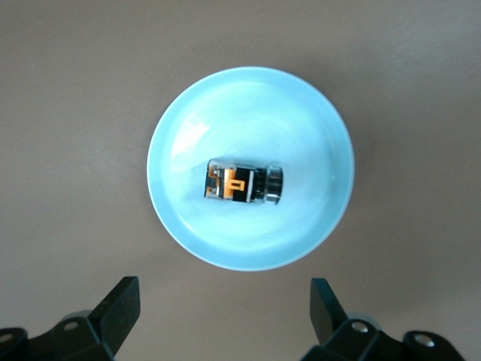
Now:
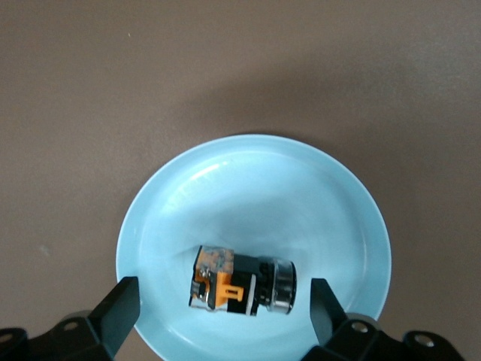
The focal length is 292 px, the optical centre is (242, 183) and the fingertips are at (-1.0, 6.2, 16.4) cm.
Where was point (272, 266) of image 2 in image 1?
[265, 170]
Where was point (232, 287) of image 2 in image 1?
[236, 181]
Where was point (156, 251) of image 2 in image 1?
[176, 166]
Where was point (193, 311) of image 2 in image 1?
[207, 201]
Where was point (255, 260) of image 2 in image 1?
[252, 166]
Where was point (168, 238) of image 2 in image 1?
[185, 155]
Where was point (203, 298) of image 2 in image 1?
[214, 190]
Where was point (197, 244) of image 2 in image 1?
[207, 159]
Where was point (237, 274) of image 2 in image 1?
[239, 171]
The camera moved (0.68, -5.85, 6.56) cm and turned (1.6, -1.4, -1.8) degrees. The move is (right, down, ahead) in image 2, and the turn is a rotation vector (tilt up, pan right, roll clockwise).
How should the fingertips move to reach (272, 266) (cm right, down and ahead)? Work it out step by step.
In image 1: (265, 170)
Lens distortion: small
Corrected for the turn = (265, 170) rotated by (-1.6, 1.4, 1.8) degrees = (272, 179)
Disparity in y = 179 - 266 = -87 px
Pixels from centre = 179 - 183 = -4 px
Depth = (focal length × move down - pixels from centre × move ahead) / disparity = (292 × (-5.85) - (-4) × 6.56) / (-87) = (-1708.2 - (-26.24)) / (-87) = -1681.96 / (-87) = 19.3 cm
Right of the camera = (x - centre x) × depth / focal length = (272 - 242) × 19.3 / 292 = 2.0 cm
Down from the camera = (y - centre y) × depth / focal length = (266 - 183) × 19.3 / 292 = 5.5 cm
Offset = (right, down, depth) - fingertips = (2.0, 5.5, 19.3) - (-1.0, 6.2, 16.4) = (3.0, -0.7, 2.9) cm
Between the fingers? no
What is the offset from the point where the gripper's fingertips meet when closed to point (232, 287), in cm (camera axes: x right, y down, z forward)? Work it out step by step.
In image 1: (236, 181)
Lens distortion: small
Corrected for the turn = (236, 181) rotated by (-1.6, 1.4, 1.8) degrees = (243, 189)
Disparity in y = 189 - 287 = -98 px
Pixels from centre = 189 - 183 = 6 px
Depth = (focal length × move down - pixels from centre × move ahead) / disparity = (292 × (-5.85) - 6 × 6.56) / (-98) = (-1708.2 - 39.36) / (-98) = -1747.56 / (-98) = 17.8 cm
Right of the camera = (x - centre x) × depth / focal length = (232 - 242) × 17.8 / 292 = -0.6 cm
Down from the camera = (y - centre y) × depth / focal length = (287 - 183) × 17.8 / 292 = 6.3 cm
Offset = (right, down, depth) - fingertips = (-0.6, 6.3, 17.8) - (-1.0, 6.2, 16.4) = (0.4, 0.1, 1.4) cm
Between the fingers? maybe
